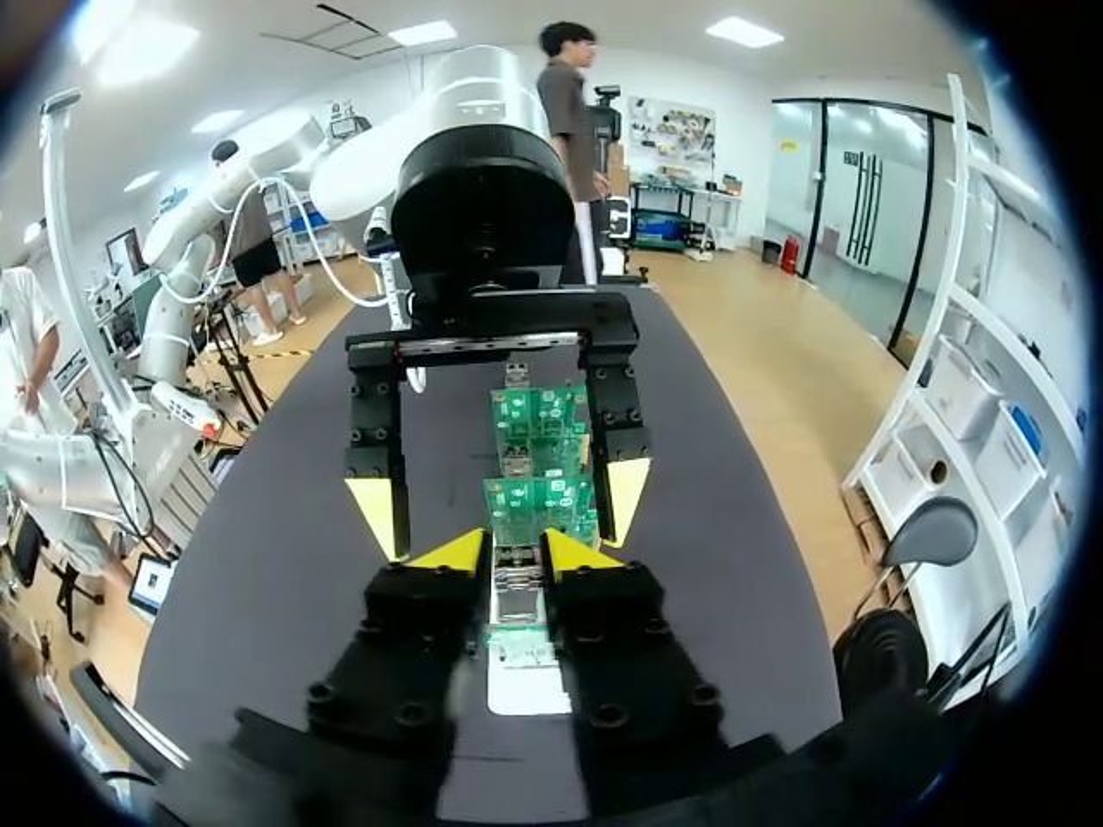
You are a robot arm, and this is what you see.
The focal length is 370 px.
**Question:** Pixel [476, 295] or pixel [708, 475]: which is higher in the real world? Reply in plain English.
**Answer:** Of pixel [476, 295] and pixel [708, 475], pixel [476, 295] is higher.

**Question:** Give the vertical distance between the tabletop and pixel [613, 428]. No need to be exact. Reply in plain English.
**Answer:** Pixel [613, 428] is 19cm above the tabletop.

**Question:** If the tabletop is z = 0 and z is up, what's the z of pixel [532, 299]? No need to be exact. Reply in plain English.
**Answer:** Relative to the tabletop, the height of pixel [532, 299] is 22cm.

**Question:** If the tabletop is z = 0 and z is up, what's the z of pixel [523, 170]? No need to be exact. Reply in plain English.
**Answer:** Relative to the tabletop, the height of pixel [523, 170] is 28cm.

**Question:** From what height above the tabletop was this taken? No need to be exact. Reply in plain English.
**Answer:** The camera is 29cm above the tabletop.

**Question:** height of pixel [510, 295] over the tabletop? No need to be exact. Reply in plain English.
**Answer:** Pixel [510, 295] is 23cm above the tabletop.

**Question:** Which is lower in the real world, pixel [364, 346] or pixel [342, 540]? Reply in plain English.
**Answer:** The one that's lower is pixel [342, 540].

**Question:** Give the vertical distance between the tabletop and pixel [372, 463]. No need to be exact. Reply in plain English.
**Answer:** Measured up from the tabletop, pixel [372, 463] is at 19cm.

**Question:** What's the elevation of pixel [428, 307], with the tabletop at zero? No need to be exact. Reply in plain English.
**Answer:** Relative to the tabletop, the height of pixel [428, 307] is 22cm.

